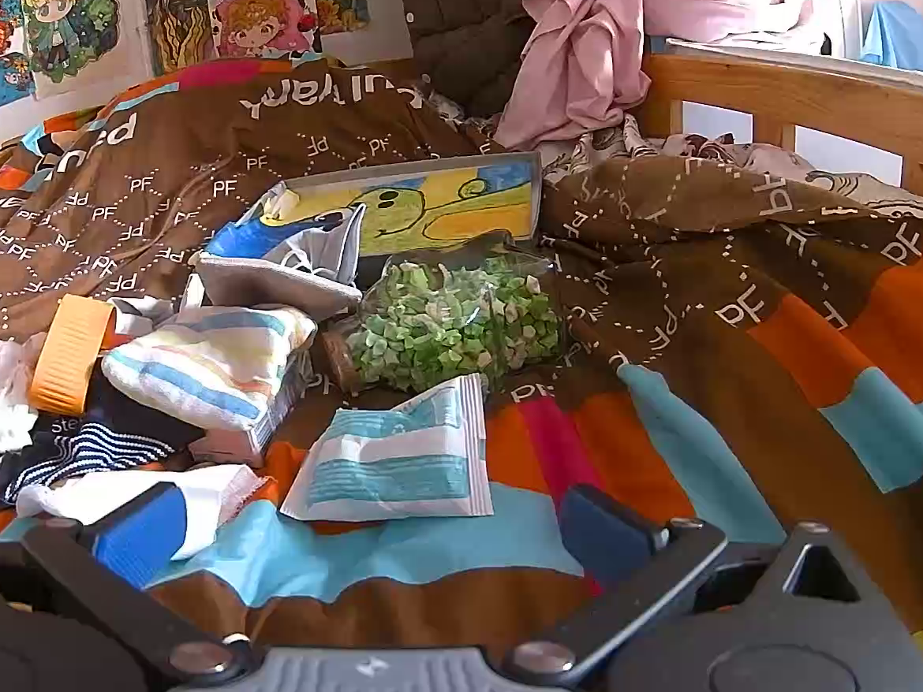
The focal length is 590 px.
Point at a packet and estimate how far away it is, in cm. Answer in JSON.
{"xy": [397, 463], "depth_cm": 29.3}
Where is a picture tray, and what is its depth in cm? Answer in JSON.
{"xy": [427, 201], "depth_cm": 70.1}
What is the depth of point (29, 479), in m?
0.305
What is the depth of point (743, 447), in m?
0.242
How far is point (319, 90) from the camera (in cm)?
88.8
